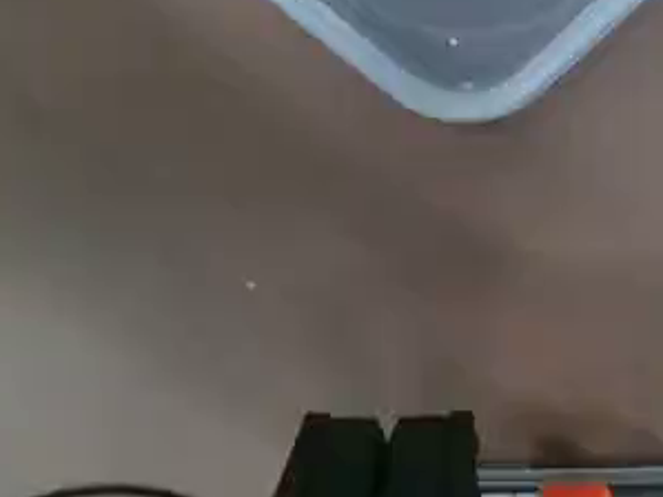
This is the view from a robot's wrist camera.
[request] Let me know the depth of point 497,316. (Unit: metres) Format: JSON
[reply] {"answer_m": 0.301}
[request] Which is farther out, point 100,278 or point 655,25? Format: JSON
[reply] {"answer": "point 100,278"}
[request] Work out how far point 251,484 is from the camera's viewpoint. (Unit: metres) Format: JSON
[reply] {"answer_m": 0.379}
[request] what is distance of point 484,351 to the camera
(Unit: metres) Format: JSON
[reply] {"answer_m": 0.312}
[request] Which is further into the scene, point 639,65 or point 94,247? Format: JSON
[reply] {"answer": "point 94,247"}
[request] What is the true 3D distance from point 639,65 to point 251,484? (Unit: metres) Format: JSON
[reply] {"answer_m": 0.242}
